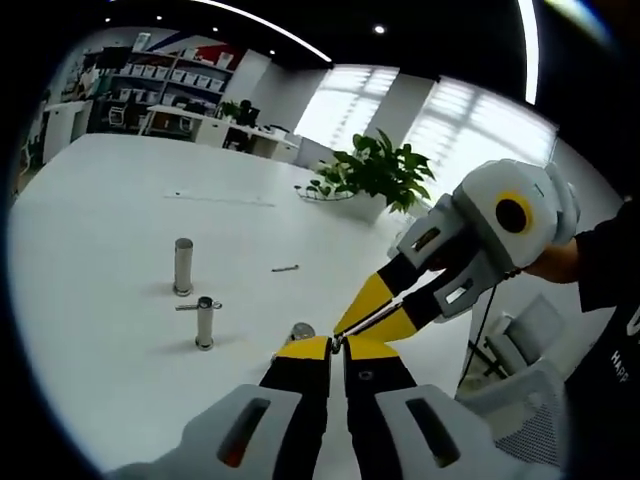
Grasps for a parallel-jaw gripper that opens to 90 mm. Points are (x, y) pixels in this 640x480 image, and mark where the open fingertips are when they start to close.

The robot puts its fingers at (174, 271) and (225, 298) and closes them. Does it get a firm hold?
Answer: No

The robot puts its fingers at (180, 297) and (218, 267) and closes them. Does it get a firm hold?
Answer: No

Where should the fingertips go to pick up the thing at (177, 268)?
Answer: [[164, 265], [200, 268]]

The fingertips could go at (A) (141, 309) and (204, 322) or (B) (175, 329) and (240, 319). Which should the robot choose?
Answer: B

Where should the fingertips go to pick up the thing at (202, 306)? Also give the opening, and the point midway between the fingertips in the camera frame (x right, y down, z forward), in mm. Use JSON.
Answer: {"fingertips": [[175, 318], [241, 326]], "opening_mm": 61, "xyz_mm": [-107, 68, 149]}

